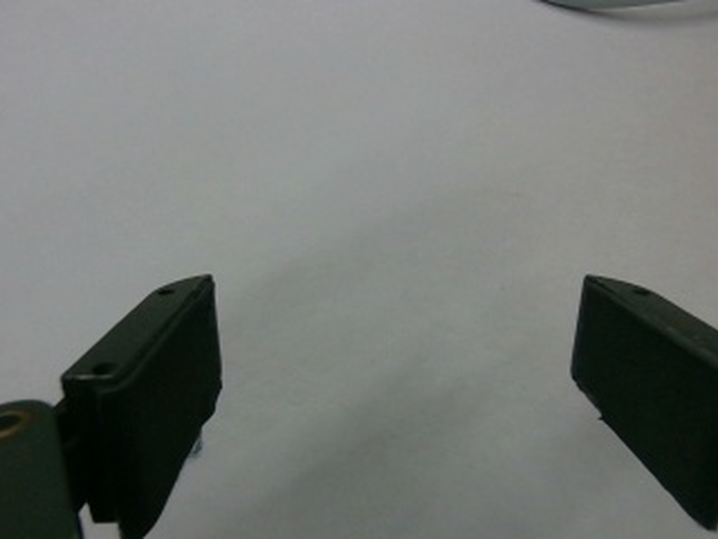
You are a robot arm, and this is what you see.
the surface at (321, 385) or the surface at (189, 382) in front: the surface at (189, 382)
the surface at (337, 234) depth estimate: 16.7 cm
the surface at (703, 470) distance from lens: 6.9 cm
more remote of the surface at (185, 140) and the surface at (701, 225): the surface at (185, 140)
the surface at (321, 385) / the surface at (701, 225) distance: 12.8 cm
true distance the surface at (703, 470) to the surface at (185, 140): 19.9 cm
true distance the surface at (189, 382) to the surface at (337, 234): 9.2 cm
